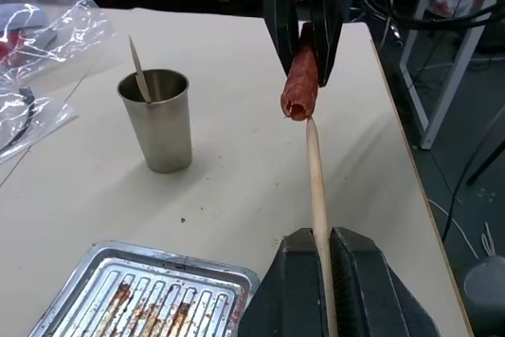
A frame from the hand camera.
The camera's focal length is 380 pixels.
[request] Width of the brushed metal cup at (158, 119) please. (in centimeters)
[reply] 5.3 cm
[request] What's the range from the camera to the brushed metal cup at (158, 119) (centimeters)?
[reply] 33.9 cm
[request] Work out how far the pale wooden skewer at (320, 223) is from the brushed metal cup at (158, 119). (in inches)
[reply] 11.3 in
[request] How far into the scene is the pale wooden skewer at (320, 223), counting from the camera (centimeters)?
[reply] 10.0 cm
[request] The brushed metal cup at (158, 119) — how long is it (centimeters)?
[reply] 9.9 cm
